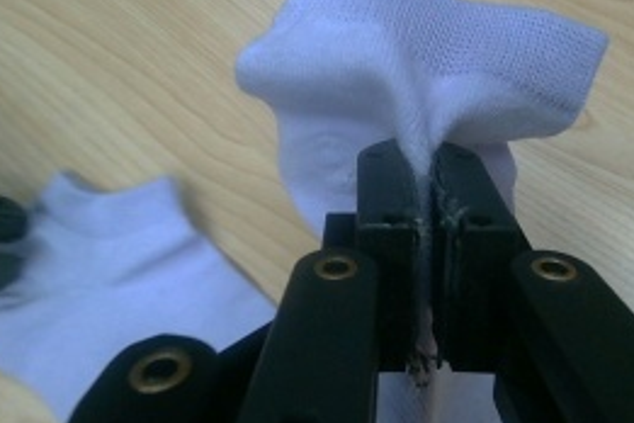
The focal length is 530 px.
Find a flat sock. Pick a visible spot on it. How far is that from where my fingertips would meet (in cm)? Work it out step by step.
Where the fingertips would meet: at (402, 193), depth ≈ 11.2 cm
Flat sock: at (127, 246), depth ≈ 20.1 cm
Ahead = object depth - fingertip depth = 20.1 - 11.2 = 8.9 cm
Right of the fingertips ≈ -9.8 cm
Down from the fingertips ≈ 2.6 cm
Distance = √(ahead² + right² + down²) = √(8.9² + (-9.8)² + 2.6²) = 13.5 cm
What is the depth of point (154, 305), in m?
0.198
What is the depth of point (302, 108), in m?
0.105
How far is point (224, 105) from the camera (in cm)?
23.1
